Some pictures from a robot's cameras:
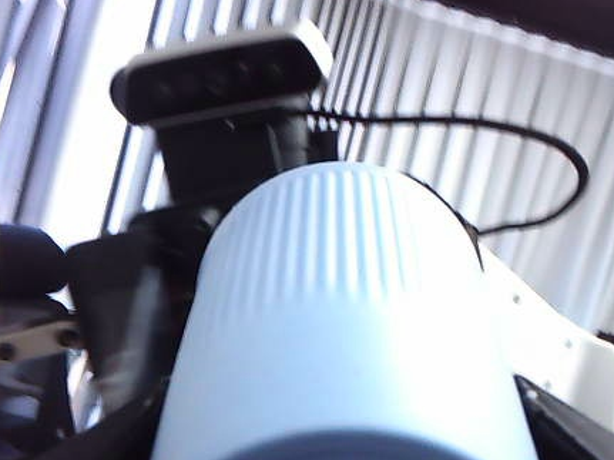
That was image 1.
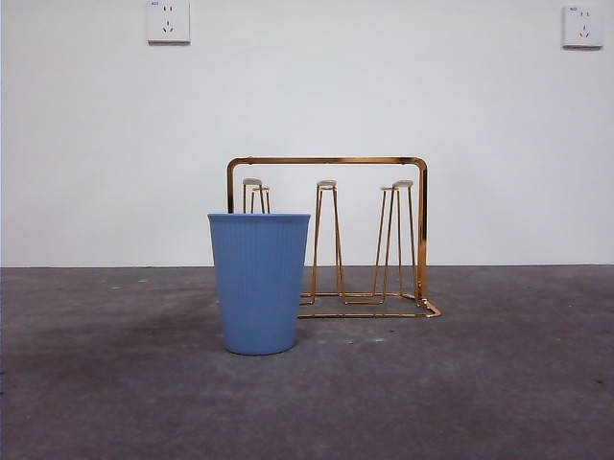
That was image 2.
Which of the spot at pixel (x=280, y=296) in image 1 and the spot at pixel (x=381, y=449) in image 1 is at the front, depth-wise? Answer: spot at pixel (x=381, y=449) in image 1
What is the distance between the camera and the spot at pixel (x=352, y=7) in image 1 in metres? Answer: 3.749
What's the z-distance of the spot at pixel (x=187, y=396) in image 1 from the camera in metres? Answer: 0.094
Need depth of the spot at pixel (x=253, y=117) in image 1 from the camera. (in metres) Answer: 0.235
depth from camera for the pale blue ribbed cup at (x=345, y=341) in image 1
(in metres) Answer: 0.091
